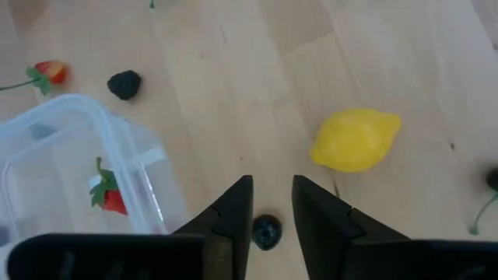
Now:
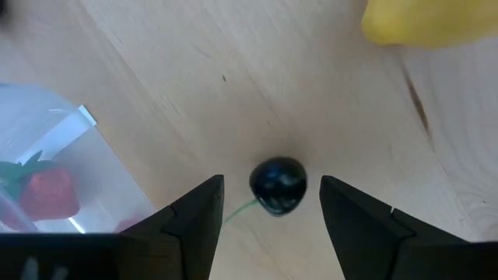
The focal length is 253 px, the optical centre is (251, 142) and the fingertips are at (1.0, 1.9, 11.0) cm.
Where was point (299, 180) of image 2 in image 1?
[277, 231]
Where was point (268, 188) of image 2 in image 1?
[260, 232]
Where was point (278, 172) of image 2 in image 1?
[267, 223]
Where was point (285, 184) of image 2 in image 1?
[269, 231]
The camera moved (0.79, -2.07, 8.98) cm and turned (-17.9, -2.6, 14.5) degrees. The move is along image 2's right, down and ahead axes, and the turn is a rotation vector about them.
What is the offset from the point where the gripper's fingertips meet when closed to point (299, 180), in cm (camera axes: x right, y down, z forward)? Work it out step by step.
Same point in image 1: (277, 231)
Lens distortion: small
Without the rotation = (277, 231) rotated by (17.9, 2.6, -14.5) degrees = (298, 139)
Disparity in y = 139 - 180 = -41 px
Pixels from centre = 139 - 142 = -3 px
Depth = (focal length × move down - pixels from centre × move ahead) / disparity = (253 × (-2.07) - (-3) × 8.98) / (-41) = (-523.71 - (-26.94)) / (-41) = -496.77 / (-41) = 12.1 cm
Right of the camera = (x - centre x) × depth / focal length = (299 - 251) × 12.1 / 253 = 2.3 cm
Down from the camera = (y - centre y) × depth / focal length = (180 - 142) × 12.1 / 253 = 1.8 cm
Offset = (right, down, depth) - fingertips = (2.3, 1.8, 12.1) - (1.0, 1.9, 11.0) = (1.3, -0.1, 1.1) cm
If I closed now, would that point be between the fingertips? maybe
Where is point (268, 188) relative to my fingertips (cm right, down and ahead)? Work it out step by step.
Same point in image 1: (260, 232)
Lens distortion: small
Without the rotation = (260, 232) rotated by (17.9, 2.6, -14.5) degrees = (282, 144)
Disparity in y = 144 - 188 = -44 px
Pixels from centre = 144 - 142 = 2 px
Depth = (focal length × move down - pixels from centre × move ahead) / disparity = (253 × (-2.07) - 2 × 8.98) / (-44) = (-523.71 - 17.96) / (-44) = -541.67 / (-44) = 12.3 cm
Right of the camera = (x - centre x) × depth / focal length = (268 - 251) × 12.3 / 253 = 0.8 cm
Down from the camera = (y - centre y) × depth / focal length = (188 - 142) × 12.3 / 253 = 2.2 cm
Offset = (right, down, depth) - fingertips = (0.8, 2.2, 12.3) - (1.0, 1.9, 11.0) = (-0.2, 0.3, 1.3) cm
If I closed now, would that point be between the fingertips? maybe
